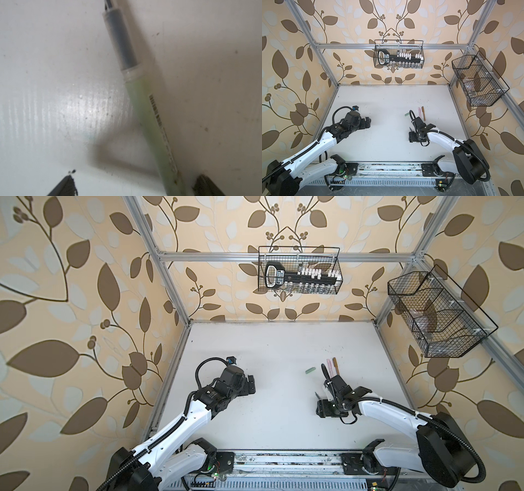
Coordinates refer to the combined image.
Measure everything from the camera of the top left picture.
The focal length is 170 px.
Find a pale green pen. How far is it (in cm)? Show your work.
Pixel: (151, 112)
Edges: (130, 101), (152, 93)
Apparent span = √((152 - 130)² + (101 - 93)²) = 23 px
Real span ≈ 1.2 cm
Depth = focal length · real span / apparent span = 170 · 1.2 / 23 = 8.9 cm
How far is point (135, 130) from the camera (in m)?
0.097
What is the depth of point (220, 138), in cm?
8.8
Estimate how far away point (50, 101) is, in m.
0.102
